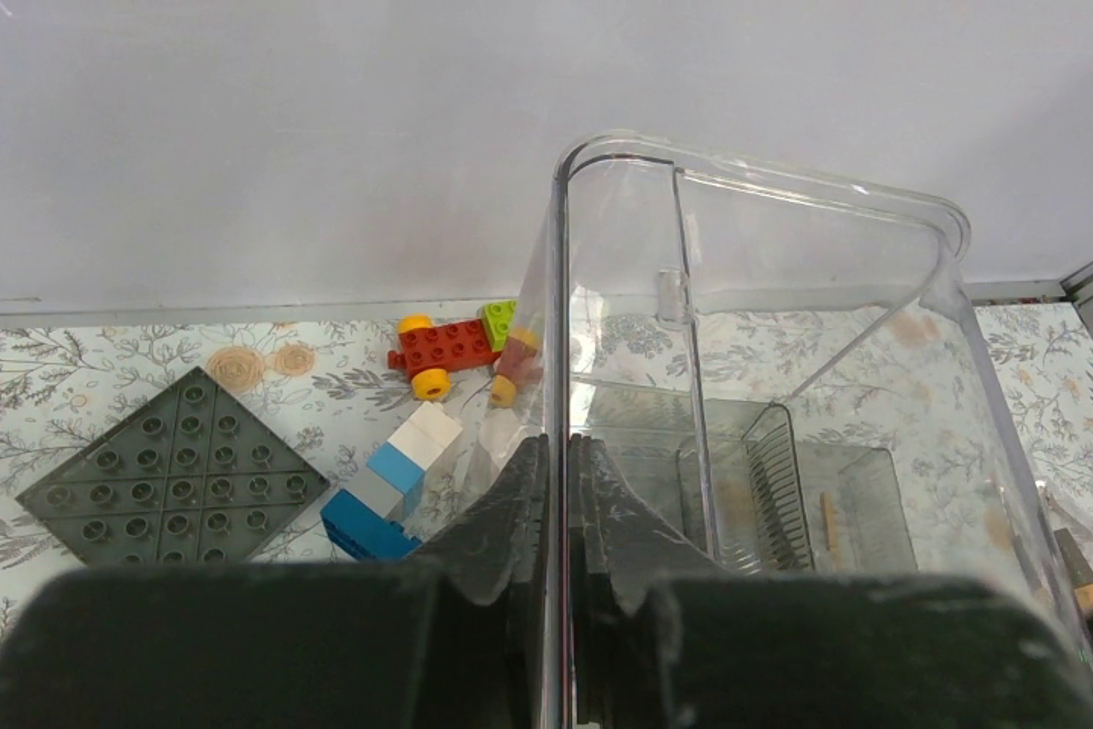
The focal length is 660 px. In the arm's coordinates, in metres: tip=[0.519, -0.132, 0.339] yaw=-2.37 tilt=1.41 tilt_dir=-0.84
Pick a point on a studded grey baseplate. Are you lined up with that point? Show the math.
Studded grey baseplate: pixel (187, 485)
Going straight down, the gripper lands at: (449, 645)
Error right in the picture ≈ -0.177 m
Error up in the picture ≈ 0.089 m
Picture right, in the arm's axes = (cos(yaw), sin(yaw)) = (cos(-2.37), sin(-2.37)) = (-0.717, -0.697)
Picture up, in the arm's axes = (-sin(yaw), cos(yaw)) = (0.697, -0.717)
Move = error right × picture right + error up × picture up = -0.177 × (-0.717, -0.697) + 0.089 × (0.697, -0.717) = (0.189, 0.060) m
Target = tip + move = (0.519, -0.132) + (0.189, 0.060) = (0.708, -0.072) m
Distance to move = √(0.189² + 0.060²) = 0.198 m
Lined up (within 0.02 m)? 0.198 ≥ 0.02, so no
